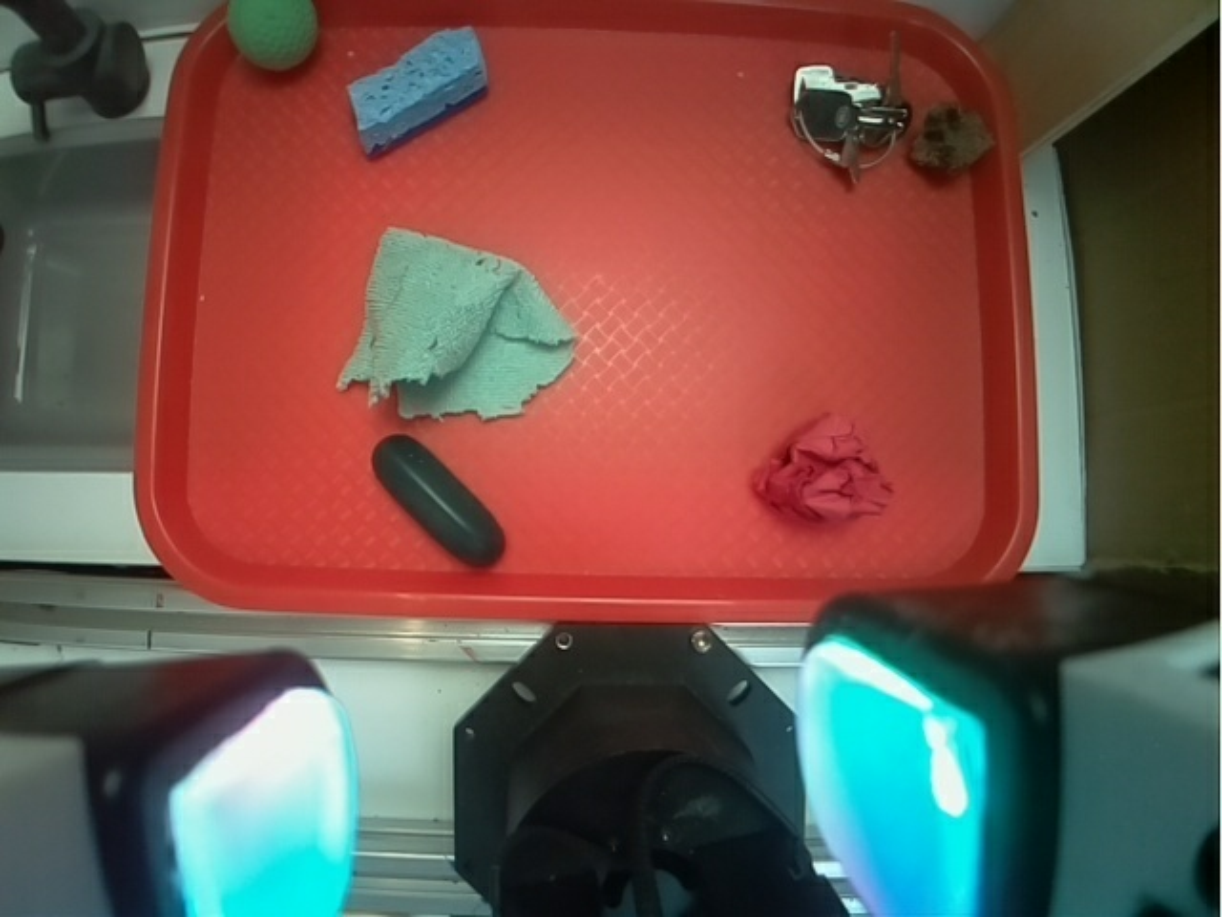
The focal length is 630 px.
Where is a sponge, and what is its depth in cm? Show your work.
Pixel: (417, 86)
Opposite edges: (357, 122), (481, 50)
Apparent span = √((481 - 357)² + (122 - 50)²) = 143 px
Actual span ≈ 6.5 cm
Distance = focal length × actual span / apparent span = 630 × 6.5 / 143 = 28.6 cm
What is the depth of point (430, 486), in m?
0.27
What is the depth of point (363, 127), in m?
0.28
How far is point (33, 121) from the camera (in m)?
0.29
